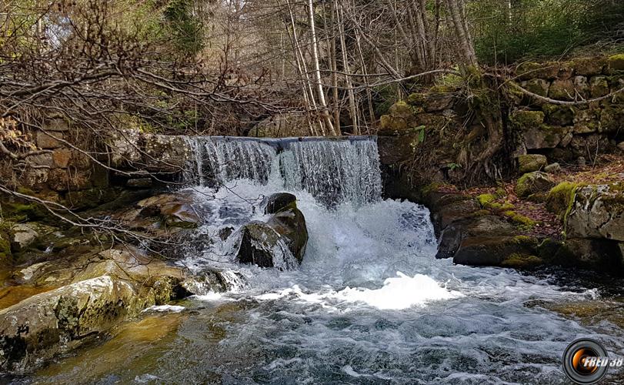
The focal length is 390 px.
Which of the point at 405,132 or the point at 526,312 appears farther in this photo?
the point at 405,132

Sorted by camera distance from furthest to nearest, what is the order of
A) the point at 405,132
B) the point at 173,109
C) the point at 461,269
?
the point at 405,132 > the point at 461,269 > the point at 173,109

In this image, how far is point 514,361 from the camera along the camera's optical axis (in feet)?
11.6

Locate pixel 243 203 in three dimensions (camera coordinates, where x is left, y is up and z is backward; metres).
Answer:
(1.58, -0.26, -9.09)

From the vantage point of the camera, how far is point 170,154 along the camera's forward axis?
9.53 metres

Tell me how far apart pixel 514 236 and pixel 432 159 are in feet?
12.0

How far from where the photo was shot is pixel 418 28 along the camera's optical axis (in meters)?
11.2

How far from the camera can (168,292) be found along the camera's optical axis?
5.58 m

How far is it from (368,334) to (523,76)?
7.69m

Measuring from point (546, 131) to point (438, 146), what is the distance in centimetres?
238

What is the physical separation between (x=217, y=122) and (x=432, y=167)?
7.60m

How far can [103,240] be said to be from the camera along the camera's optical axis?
23.8 feet

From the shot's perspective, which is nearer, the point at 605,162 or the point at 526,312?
the point at 526,312

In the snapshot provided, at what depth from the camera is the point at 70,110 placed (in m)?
3.19

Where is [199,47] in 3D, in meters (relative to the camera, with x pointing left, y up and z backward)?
(4.35, 5.62, -15.27)

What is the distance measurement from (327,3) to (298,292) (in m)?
11.9

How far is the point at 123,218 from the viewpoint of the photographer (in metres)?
8.19

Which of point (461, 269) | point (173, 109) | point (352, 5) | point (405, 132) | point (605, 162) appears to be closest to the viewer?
point (173, 109)

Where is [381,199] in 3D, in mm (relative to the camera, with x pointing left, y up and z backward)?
(-1843, -174, -10500)

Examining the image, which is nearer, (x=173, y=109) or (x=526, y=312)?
(x=173, y=109)

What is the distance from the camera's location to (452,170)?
9.78 meters

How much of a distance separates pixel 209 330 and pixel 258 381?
1.28 meters

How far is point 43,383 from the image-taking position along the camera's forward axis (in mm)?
3371
